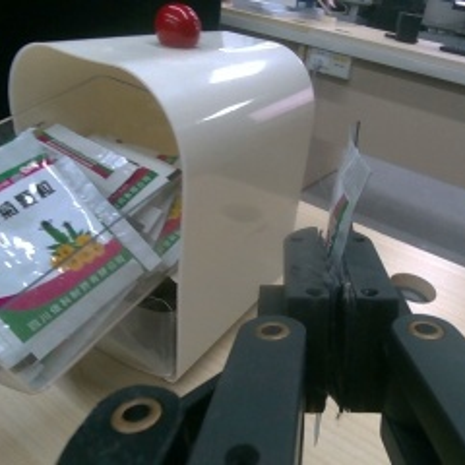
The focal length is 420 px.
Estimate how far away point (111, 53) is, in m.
0.212
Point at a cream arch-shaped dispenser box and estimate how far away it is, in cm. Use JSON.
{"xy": [194, 146], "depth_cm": 20.2}
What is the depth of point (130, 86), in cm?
28.8
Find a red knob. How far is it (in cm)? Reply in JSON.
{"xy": [175, 24], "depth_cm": 23.4}
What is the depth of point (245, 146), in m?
0.242
